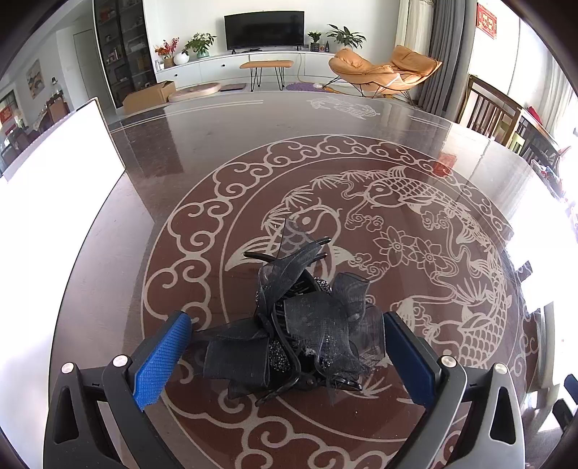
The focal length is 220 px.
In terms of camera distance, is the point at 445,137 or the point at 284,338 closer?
the point at 284,338

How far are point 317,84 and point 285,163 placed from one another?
194.1 cm

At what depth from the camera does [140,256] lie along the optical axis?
0.136m

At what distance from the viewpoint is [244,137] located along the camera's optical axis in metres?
0.223

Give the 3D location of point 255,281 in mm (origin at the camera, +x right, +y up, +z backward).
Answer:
(-16, -18, -127)

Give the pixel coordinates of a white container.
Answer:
[54,217]

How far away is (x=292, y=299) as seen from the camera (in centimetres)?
9.0

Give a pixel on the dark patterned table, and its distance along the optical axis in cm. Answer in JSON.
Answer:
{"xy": [361, 119], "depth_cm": 25.9}

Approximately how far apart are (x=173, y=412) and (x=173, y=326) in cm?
5.1

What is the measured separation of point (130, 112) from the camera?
182.6 centimetres

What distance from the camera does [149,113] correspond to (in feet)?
1.057

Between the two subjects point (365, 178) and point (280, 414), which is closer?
point (280, 414)

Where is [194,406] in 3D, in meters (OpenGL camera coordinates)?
(-0.045, -0.080, -0.086)

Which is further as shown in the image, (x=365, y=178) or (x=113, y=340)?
(x=365, y=178)

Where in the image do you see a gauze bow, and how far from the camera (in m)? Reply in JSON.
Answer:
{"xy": [307, 325], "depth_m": 0.083}

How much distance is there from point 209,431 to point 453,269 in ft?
0.607

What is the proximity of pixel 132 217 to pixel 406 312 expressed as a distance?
0.218 meters

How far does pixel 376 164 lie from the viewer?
194mm

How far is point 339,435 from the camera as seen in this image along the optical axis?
0.256 ft

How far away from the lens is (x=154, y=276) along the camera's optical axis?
12.8cm
